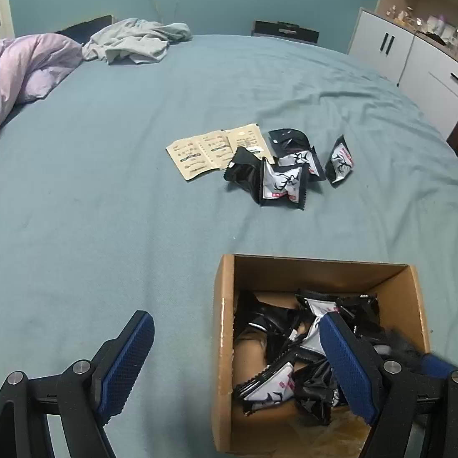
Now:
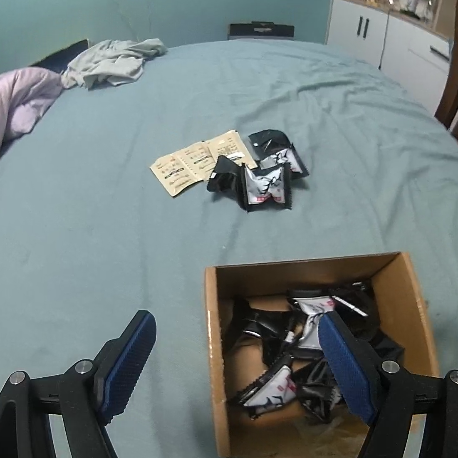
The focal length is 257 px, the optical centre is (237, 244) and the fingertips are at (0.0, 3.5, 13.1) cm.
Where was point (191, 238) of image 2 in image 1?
[203, 225]
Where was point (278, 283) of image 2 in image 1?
[289, 280]
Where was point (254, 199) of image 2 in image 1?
[269, 195]
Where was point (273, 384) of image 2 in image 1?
[275, 380]
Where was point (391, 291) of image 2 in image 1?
[395, 303]
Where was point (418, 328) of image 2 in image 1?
[417, 339]
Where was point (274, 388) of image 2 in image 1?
[275, 384]
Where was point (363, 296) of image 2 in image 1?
[367, 309]
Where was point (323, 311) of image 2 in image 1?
[328, 312]
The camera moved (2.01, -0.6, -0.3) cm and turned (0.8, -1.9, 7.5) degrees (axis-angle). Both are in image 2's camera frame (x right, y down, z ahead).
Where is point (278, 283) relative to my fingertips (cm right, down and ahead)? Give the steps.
In image 1: (289, 280)
Lens distortion: small
Corrected for the turn = (289, 280) rotated by (-0.8, 1.9, -7.5) degrees = (303, 276)
Disparity in x = 303 - 278 = 25 px
Pixels from centre = 303 - 237 = 66 px
Depth = (focal length × move right - pixels from centre × move ahead) / disparity = (257 × 2.01 - 66 × (-0.3)) / 25 = (516.57 - (-19.8)) / 25 = 536.37 / 25 = 21.5 cm
Right of the camera = (x - centre x) × depth / focal length = (278 - 237) × 21.5 / 257 = 3.4 cm
Down from the camera = (y - centre y) × depth / focal length = (283 - 244) × 21.5 / 257 = 3.3 cm
Offset = (right, down, depth) - fingertips = (3.4, 3.3, 21.5) - (0.0, 3.5, 13.1) = (3.4, -0.2, 8.4) cm
Between the fingers? no
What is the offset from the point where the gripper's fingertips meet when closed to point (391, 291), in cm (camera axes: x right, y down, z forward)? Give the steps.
In image 1: (395, 303)
Lens distortion: too large to triangulate
Estimated depth ≈ 20.9 cm
Right of the camera ≈ 14.6 cm
Down from the camera ≈ 4.4 cm
Offset = (right, down, depth) - fingertips = (14.6, 4.4, 20.9) - (0.0, 3.5, 13.1) = (14.6, 0.9, 7.8) cm
Between the fingers? no
